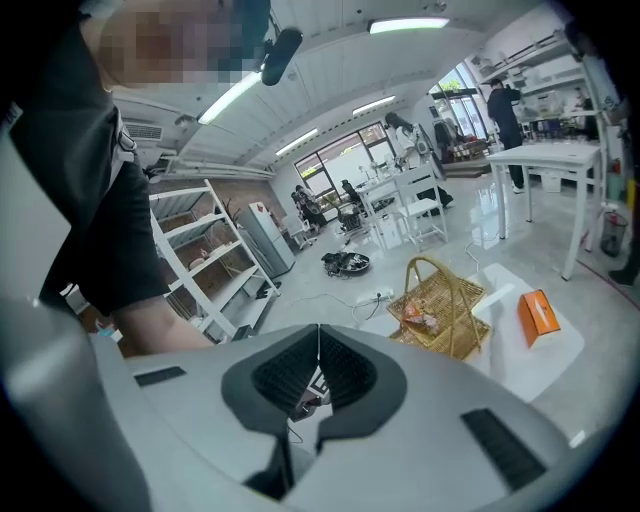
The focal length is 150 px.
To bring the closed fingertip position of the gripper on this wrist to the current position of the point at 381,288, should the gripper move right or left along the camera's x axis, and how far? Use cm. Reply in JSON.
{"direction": "right", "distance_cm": 55.8}

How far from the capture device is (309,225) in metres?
4.060

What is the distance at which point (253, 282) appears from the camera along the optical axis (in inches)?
97.89

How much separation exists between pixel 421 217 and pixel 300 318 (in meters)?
2.304

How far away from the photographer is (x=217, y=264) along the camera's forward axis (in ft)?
6.779

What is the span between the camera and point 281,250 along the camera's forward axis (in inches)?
115.72

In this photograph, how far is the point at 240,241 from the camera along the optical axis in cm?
190.1

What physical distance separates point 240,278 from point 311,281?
985mm

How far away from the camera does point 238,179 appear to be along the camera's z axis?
131.30 inches

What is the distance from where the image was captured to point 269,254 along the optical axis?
2.786m

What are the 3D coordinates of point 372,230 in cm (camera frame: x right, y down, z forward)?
(93.3, -39.5, 272.0)

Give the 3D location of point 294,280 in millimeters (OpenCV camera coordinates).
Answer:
(-464, 481, 2474)

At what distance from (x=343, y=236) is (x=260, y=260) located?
1746mm

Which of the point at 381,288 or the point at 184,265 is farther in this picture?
the point at 184,265

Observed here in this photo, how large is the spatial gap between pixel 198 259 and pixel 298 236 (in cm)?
288.3

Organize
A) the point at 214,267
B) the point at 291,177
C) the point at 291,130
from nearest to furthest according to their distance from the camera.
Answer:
the point at 214,267
the point at 291,130
the point at 291,177

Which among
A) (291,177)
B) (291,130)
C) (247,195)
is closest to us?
(291,130)

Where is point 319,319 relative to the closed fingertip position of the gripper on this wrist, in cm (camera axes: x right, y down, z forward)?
(-2.0, 59.5, 126.4)

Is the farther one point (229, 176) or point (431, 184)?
point (229, 176)

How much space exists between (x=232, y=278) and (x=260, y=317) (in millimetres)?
776

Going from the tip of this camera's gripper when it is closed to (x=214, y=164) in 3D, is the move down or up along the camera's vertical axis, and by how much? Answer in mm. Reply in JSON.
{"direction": "up", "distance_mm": 1627}

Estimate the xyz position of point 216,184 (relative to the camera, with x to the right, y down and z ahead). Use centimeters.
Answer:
(-216.2, -137.5, 257.4)

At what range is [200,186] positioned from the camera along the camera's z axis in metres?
2.198

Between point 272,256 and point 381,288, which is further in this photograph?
point 272,256

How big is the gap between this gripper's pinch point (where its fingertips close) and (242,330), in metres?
1.581

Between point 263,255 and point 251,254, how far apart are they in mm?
603

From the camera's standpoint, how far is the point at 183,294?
136.3 cm
